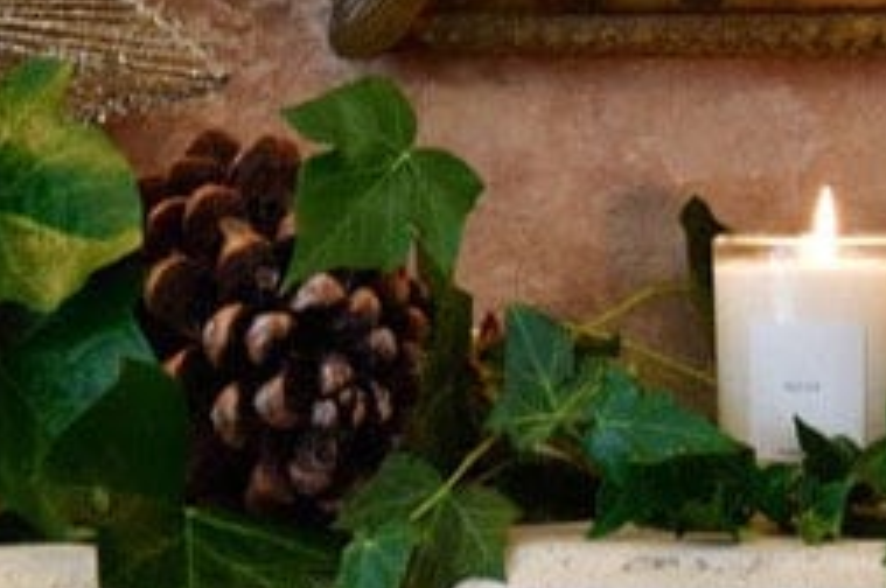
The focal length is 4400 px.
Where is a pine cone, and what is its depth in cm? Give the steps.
Location: (267, 337)
Opposite edges: (194, 141), (337, 498)
Size in the image = √((337 - 194)² + (498 - 141)²) = 385 px
Actual size ≈ 12.5 cm
Distance = focal length × actual size / size in the image = 4400 × 12.5 / 385 = 142.9 cm
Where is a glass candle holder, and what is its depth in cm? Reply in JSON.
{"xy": [814, 330], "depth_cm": 147.9}
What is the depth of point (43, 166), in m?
1.440
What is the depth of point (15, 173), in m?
1.443
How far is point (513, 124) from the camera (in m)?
1.706
